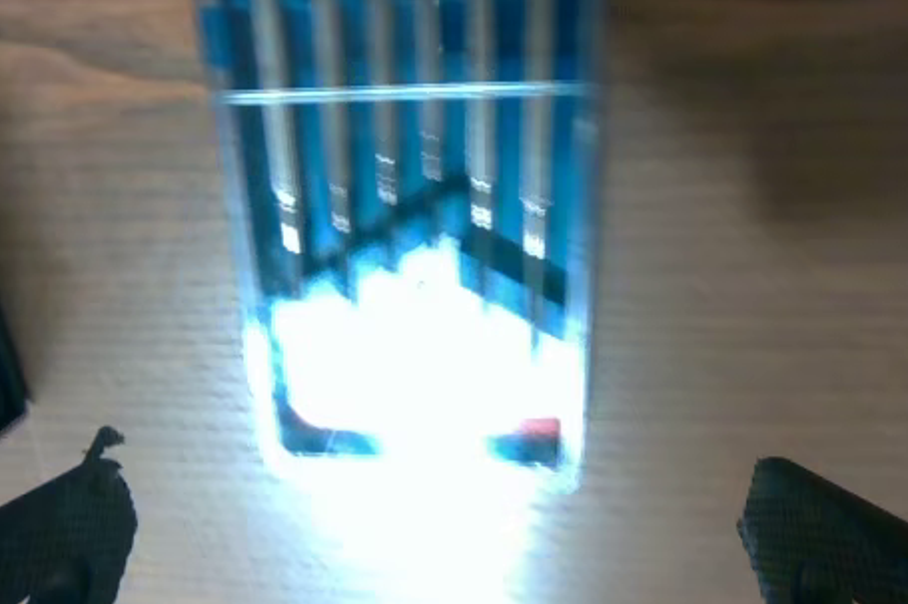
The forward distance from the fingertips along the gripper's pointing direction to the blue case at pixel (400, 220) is 6.3cm.
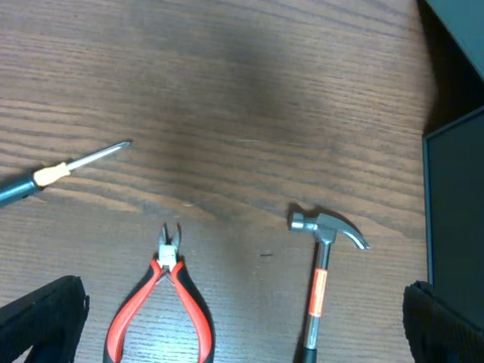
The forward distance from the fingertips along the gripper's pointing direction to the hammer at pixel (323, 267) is 13.2cm.
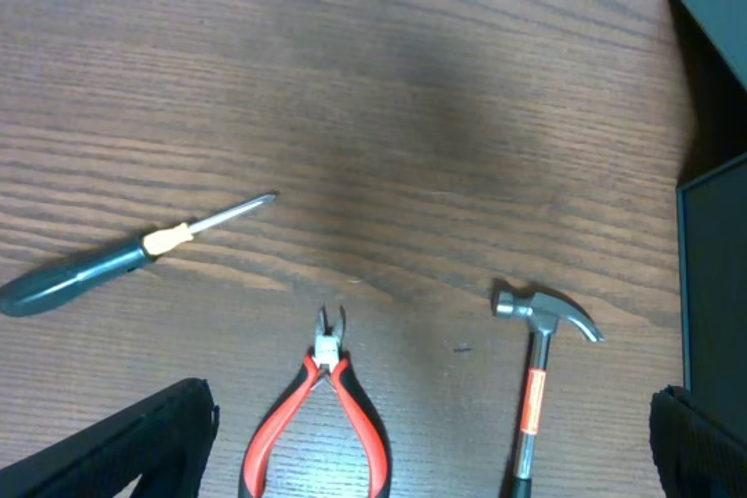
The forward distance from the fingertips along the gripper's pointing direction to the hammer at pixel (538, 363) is 13.4cm.
